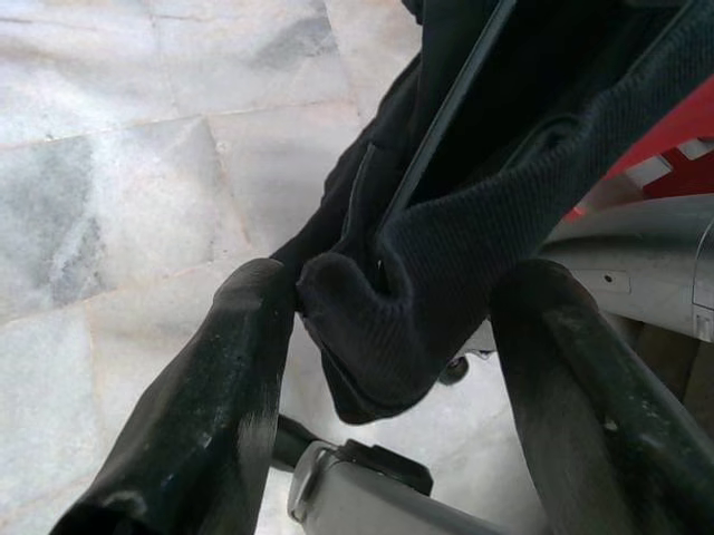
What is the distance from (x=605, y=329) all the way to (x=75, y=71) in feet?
2.76

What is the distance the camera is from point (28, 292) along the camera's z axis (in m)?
0.60

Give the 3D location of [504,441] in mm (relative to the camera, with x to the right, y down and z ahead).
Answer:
(250, 299, 778)

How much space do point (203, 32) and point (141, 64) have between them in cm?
12.3

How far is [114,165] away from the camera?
2.202ft

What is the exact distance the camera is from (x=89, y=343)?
2.000ft

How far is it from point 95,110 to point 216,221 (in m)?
0.25

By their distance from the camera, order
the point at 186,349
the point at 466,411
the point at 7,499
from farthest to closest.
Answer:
the point at 466,411
the point at 7,499
the point at 186,349

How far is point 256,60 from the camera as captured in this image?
0.78 meters

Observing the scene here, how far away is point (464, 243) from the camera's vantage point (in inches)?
3.68

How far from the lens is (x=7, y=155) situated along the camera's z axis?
627 millimetres

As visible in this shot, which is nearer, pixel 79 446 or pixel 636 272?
pixel 636 272

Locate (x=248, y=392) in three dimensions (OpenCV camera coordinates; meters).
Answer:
(-0.016, 0.017, 0.062)

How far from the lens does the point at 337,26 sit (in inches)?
33.52

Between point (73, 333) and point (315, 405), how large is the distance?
35.4cm

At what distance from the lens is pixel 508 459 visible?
2.531 ft

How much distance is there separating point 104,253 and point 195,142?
8.87 inches

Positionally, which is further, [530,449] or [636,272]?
[636,272]

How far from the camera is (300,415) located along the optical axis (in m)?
0.67

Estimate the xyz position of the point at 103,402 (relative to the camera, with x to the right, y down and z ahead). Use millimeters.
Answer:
(-351, 180, 602)

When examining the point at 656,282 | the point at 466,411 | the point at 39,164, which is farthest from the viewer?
the point at 466,411

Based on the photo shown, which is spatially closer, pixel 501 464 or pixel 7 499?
pixel 7 499

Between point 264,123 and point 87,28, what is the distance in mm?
308
